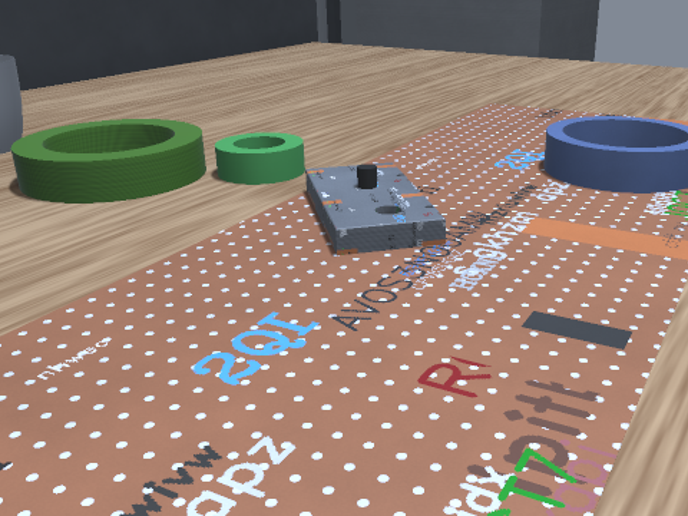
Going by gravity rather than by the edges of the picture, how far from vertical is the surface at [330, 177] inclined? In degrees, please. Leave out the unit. 90
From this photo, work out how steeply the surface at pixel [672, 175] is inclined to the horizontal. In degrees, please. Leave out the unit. 90
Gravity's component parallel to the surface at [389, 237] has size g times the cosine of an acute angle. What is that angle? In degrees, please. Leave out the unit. 0
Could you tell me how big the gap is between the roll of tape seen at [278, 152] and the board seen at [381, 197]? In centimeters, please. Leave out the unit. 2.5
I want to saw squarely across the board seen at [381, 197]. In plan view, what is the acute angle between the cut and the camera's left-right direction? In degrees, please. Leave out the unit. 9
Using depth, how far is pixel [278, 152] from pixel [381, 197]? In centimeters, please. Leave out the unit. 9.5
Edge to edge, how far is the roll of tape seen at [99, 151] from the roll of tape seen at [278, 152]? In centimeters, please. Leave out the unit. 0.8
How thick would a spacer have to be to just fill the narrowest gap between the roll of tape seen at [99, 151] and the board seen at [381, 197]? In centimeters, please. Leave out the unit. 7.3
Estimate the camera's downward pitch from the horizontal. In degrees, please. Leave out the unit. 23
